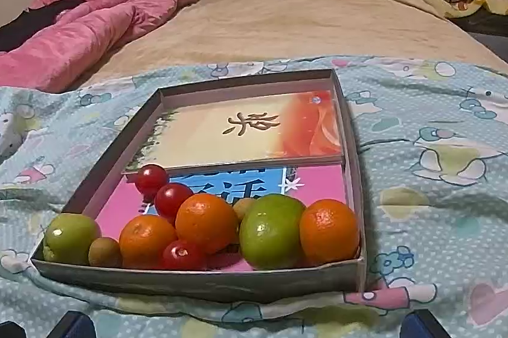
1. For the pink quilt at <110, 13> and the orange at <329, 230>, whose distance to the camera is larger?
The pink quilt
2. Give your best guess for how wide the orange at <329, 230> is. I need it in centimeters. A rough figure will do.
Approx. 3 cm
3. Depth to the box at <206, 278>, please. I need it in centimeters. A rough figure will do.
Approx. 20 cm
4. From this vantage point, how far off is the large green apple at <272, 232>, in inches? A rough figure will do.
Approx. 8 in
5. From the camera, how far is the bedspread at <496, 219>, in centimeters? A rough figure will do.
Approx. 23 cm
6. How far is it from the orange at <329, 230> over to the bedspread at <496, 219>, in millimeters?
Approx. 147 mm
